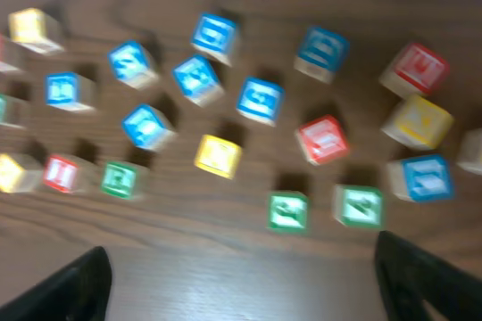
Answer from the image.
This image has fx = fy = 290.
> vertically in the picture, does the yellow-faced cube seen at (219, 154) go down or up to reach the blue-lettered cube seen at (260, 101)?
up
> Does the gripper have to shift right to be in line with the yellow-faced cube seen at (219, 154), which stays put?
no
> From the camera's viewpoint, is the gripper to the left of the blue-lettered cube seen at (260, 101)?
yes
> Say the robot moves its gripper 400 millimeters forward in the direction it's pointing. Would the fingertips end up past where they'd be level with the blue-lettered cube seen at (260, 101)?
yes
